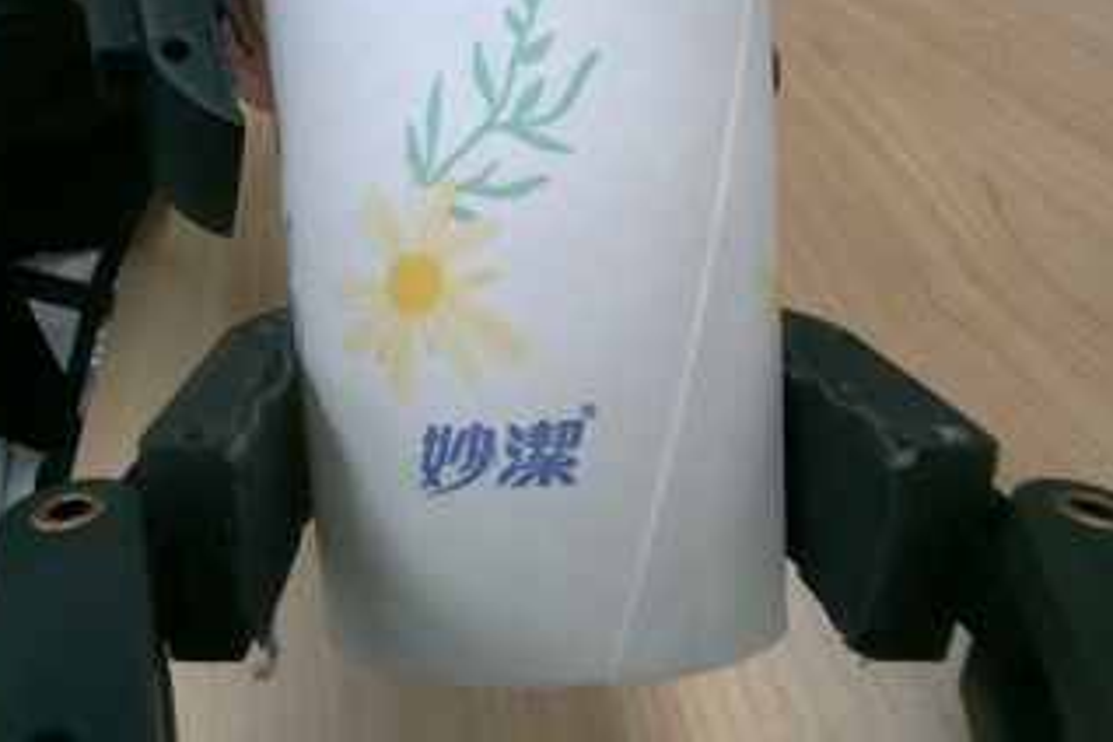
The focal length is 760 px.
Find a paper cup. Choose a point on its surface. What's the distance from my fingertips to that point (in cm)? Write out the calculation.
Where the fingertips would meet: at (527, 380), depth ≈ 11.2 cm
Paper cup: at (516, 47), depth ≈ 6.6 cm
Ahead = object depth - fingertip depth = 6.6 - 11.2 = -4.6 cm
Right of the fingertips ≈ -0.5 cm
Down from the fingertips ≈ -3.2 cm
Straight-line distance = √(ahead² + right² + down²) = √((-4.6)² + (-0.5)² + (-3.2)²) = 5.6 cm
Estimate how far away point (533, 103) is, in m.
0.067
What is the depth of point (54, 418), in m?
0.429
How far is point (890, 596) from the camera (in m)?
0.068
